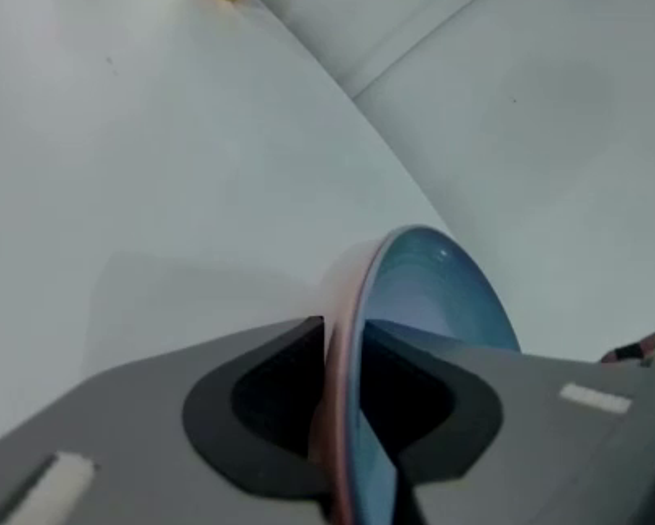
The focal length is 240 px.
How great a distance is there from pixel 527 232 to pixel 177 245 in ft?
1.887

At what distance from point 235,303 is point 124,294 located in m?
0.044

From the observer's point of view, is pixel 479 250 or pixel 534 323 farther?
pixel 534 323

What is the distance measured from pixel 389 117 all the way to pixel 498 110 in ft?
0.611

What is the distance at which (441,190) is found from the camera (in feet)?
1.367

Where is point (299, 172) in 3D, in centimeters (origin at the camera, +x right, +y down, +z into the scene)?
(-2.1, -6.3, 16.4)

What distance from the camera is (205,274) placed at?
0.322 ft

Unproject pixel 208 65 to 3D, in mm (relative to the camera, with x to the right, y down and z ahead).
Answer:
(-90, -137, 130)

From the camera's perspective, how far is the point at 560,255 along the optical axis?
1.402 feet

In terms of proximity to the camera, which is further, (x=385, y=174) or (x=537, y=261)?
(x=537, y=261)

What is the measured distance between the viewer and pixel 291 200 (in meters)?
0.149

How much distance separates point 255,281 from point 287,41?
0.327 meters

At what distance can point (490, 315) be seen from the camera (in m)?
0.207

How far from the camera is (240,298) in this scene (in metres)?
0.107

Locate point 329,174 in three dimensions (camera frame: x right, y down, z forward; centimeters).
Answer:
(0.2, -7.3, 19.2)

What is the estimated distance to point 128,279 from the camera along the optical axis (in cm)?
7.6

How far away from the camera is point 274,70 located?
19.0 cm

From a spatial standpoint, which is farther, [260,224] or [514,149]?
[514,149]

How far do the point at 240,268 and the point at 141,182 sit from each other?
0.190 feet

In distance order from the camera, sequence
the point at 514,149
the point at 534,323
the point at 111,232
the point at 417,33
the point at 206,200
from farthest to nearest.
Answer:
the point at 534,323
the point at 514,149
the point at 417,33
the point at 206,200
the point at 111,232

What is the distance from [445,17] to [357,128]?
23.3 centimetres

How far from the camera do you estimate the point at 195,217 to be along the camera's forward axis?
10.1 centimetres

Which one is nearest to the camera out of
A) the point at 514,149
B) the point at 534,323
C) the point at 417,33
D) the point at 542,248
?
the point at 417,33
